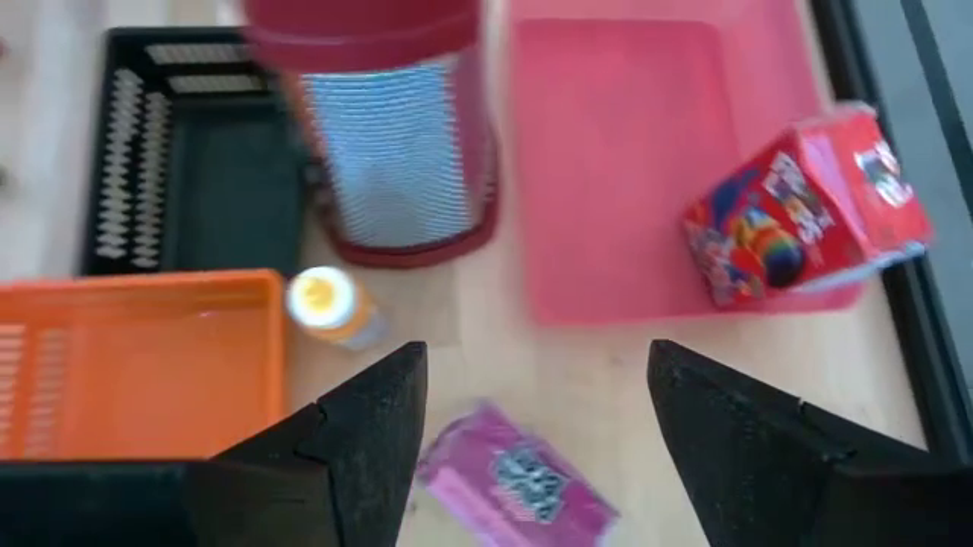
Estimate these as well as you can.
**Question:** Seen from the camera, does reaching the pink pouch from its right put the hand between the small yellow bottle @ [329, 304] and the pink pouch?
**Answer:** No

**Question:** In a swap of the pink pouch and the small yellow bottle @ [329, 304], is the small yellow bottle @ [329, 304]'s trip across the image toward the right or left?
**Answer:** Right

**Question:** Reading the picture downward from its upper edge, which comes last, the pink pouch or the small yellow bottle @ [329, 304]?
**Answer:** The pink pouch

